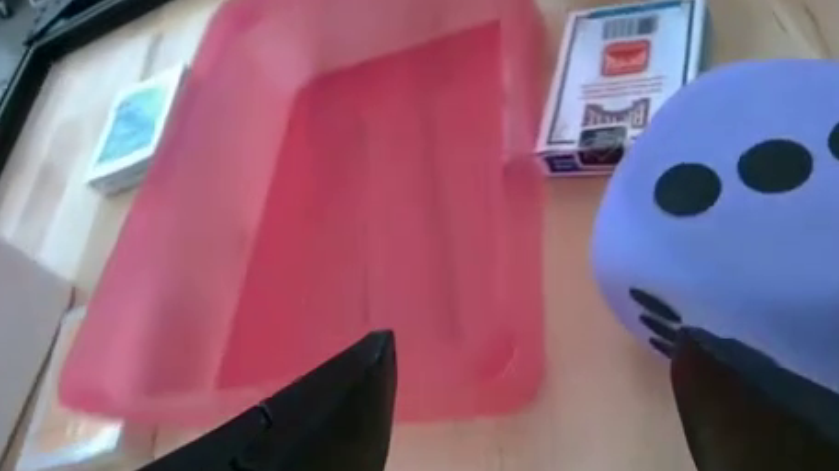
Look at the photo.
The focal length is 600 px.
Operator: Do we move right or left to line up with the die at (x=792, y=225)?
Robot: right
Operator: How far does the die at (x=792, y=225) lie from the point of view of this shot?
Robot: around 138 mm
